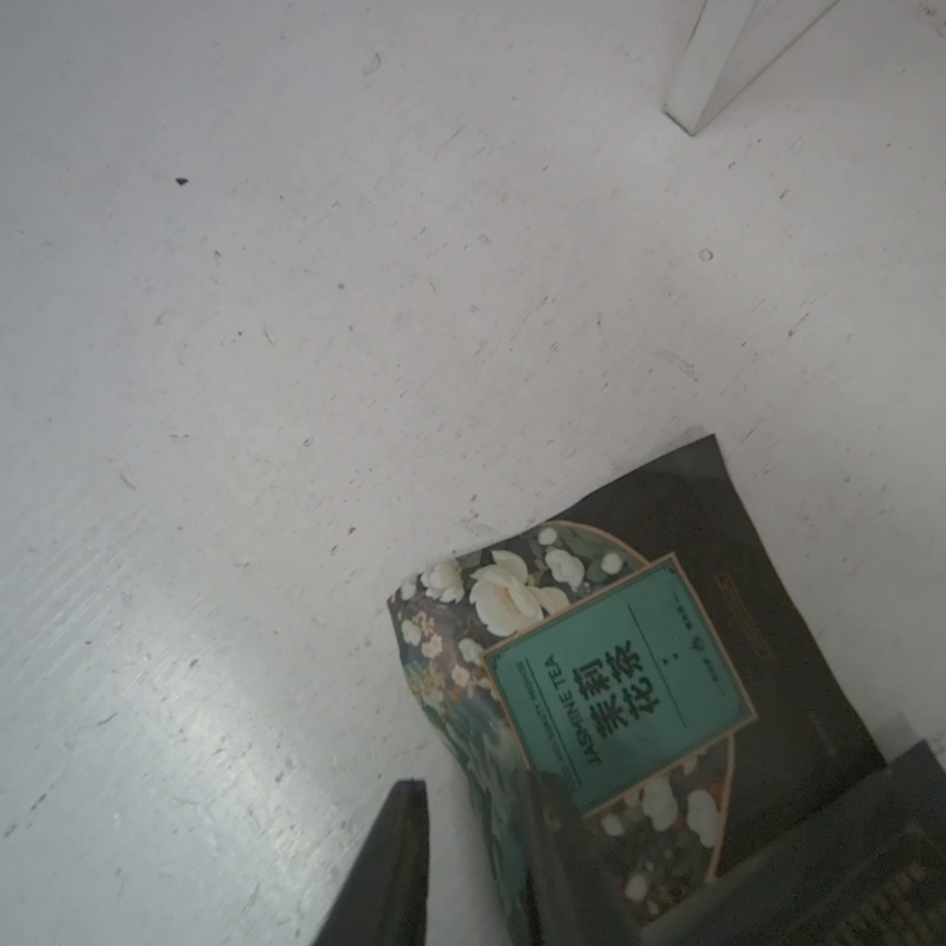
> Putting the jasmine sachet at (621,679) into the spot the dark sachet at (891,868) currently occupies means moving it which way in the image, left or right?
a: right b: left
a
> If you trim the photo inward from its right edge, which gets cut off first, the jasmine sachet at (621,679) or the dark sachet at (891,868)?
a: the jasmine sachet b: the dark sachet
b
